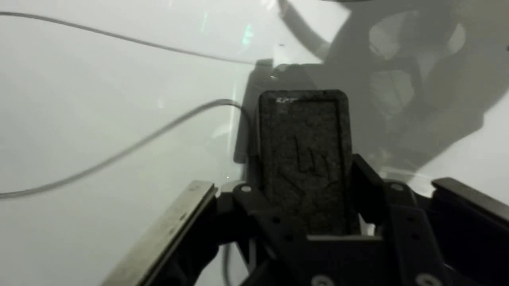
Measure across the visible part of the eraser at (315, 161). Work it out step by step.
Actual size ≈ 4.9 cm
Edges: (259, 166), (351, 158)
Size in pixels = √((351 − 259)² + (166 − 158)²) = 92 px
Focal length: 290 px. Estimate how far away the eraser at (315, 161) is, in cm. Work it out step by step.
Depth = focal length × actual size / size in pixels = 290 × 4.9 / 92 = 15.4 cm
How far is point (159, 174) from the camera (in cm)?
18.9
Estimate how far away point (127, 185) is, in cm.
18.7
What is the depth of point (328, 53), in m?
0.197
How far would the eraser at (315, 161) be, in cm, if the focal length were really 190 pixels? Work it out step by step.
Depth = focal length × actual size / size in pixels = 190 × 4.9 / 92 = 10.1 cm
